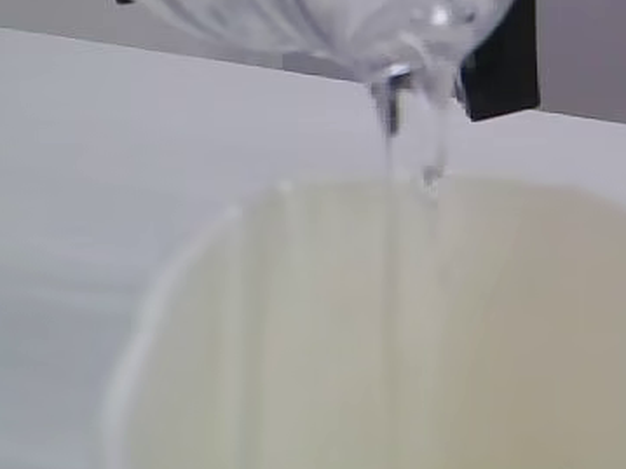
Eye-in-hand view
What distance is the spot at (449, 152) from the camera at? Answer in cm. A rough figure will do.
It's 45 cm away.
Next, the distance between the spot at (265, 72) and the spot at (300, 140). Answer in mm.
Around 109 mm.
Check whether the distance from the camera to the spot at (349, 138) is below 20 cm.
nope
